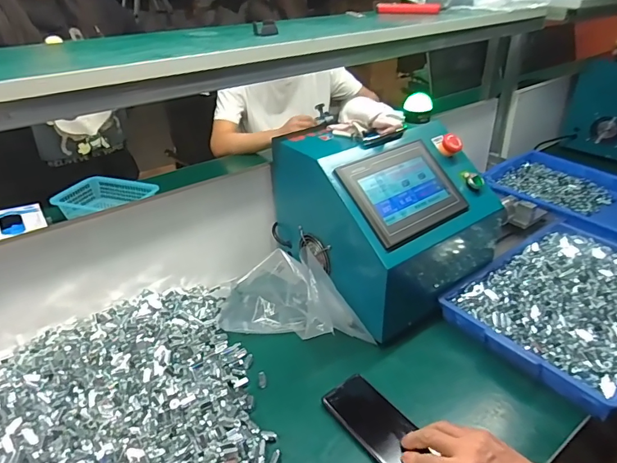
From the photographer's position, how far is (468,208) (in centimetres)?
74.2

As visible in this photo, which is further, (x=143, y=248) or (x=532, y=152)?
(x=532, y=152)

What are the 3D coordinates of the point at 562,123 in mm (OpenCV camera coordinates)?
(821, -349, 1403)

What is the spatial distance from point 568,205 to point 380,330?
0.68 meters

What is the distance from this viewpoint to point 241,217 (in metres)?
0.88

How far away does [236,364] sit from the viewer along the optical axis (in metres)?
0.68

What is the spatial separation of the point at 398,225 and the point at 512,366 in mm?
285

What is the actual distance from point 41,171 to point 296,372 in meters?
0.83

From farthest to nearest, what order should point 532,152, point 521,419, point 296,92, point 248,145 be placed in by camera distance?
1. point 296,92
2. point 248,145
3. point 532,152
4. point 521,419

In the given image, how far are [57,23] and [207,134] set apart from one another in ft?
2.07

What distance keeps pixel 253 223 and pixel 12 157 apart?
2.176 ft

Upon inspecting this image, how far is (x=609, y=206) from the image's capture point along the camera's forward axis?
109.0 cm

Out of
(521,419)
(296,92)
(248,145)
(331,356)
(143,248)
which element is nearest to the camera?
(521,419)

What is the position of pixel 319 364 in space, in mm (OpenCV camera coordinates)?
(17, 211, 687)

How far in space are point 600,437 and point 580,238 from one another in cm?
75.4

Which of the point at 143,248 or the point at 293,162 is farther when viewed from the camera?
the point at 143,248

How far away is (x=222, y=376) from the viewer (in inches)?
25.70

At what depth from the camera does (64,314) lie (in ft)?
2.28

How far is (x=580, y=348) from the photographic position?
0.66 metres

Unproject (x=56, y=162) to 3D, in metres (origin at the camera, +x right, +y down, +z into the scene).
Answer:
(-0.619, -0.169, 1.067)

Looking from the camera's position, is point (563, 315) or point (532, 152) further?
point (532, 152)

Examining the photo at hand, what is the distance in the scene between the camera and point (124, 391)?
0.60 metres

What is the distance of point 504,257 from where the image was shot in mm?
877
